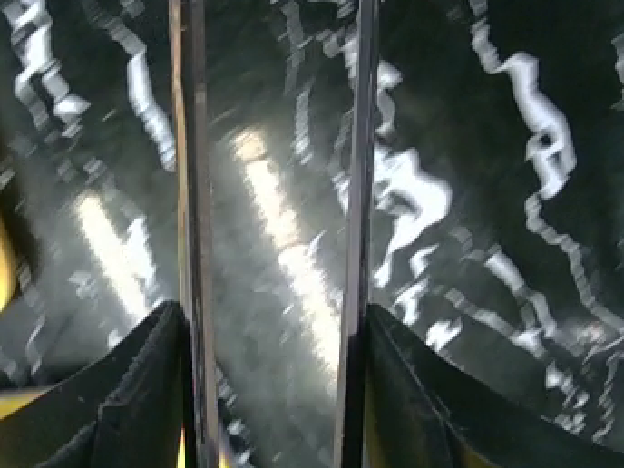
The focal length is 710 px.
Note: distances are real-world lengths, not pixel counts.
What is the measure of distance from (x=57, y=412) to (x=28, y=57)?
24.5 cm

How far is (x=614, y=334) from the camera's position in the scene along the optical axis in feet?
0.901

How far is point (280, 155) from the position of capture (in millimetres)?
283

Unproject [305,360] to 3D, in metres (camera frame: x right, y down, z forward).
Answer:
(-0.003, 0.056, 0.317)

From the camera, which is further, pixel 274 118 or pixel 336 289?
pixel 336 289

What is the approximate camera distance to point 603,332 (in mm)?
276

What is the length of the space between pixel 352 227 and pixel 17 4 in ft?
0.547

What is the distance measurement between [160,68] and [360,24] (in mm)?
84

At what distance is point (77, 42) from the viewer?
0.941ft

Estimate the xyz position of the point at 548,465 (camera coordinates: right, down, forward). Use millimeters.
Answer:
(23, 22, 69)

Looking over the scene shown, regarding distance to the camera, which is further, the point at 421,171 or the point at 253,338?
the point at 253,338

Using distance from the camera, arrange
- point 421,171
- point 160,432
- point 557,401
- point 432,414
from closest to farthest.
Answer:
point 432,414, point 160,432, point 421,171, point 557,401

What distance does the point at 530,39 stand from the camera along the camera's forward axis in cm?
24.3

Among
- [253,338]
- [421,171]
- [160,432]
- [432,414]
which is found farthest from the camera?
[253,338]

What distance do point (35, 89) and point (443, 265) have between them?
7.39 inches

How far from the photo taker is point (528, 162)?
25.8 cm

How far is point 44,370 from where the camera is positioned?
36.2cm

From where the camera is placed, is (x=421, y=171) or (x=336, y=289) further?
(x=336, y=289)

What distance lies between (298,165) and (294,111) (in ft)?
0.072

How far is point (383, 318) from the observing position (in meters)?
0.135

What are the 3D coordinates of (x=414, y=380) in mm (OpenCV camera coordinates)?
(14, 21, 101)

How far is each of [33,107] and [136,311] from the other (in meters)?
0.103

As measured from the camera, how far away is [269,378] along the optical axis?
1.069 feet
